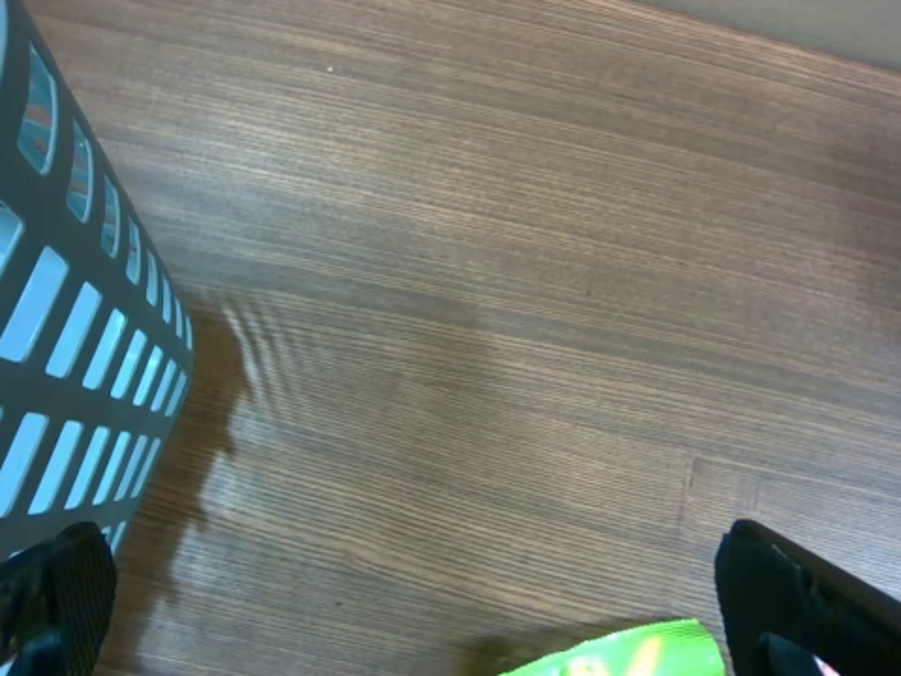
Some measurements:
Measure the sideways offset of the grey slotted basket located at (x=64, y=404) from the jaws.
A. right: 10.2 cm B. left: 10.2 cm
B
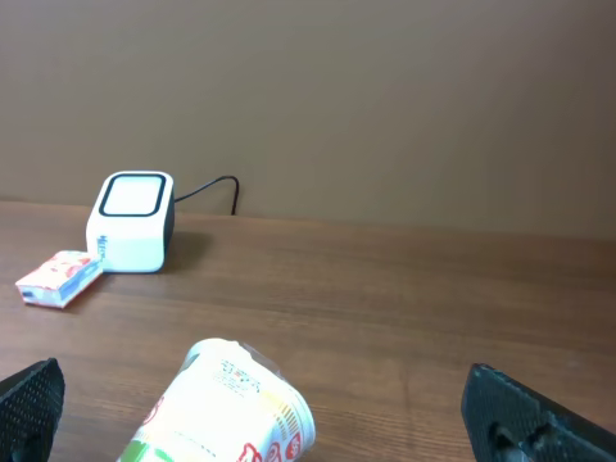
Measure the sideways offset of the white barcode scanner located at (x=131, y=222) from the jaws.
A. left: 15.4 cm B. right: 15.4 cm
A
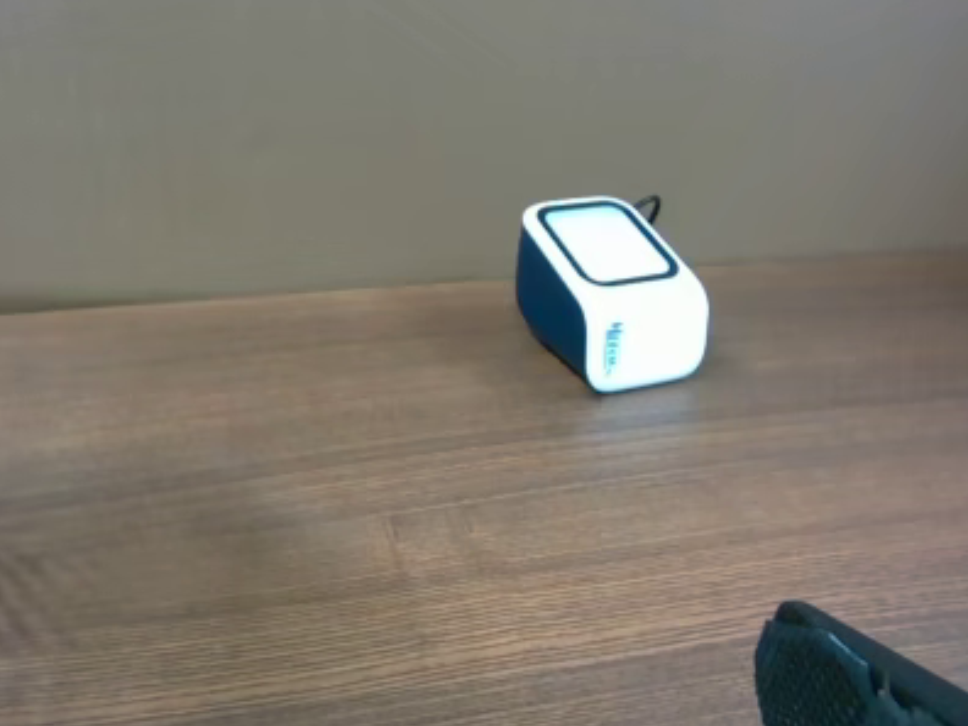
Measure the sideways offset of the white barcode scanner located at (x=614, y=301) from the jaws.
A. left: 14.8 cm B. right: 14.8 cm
B
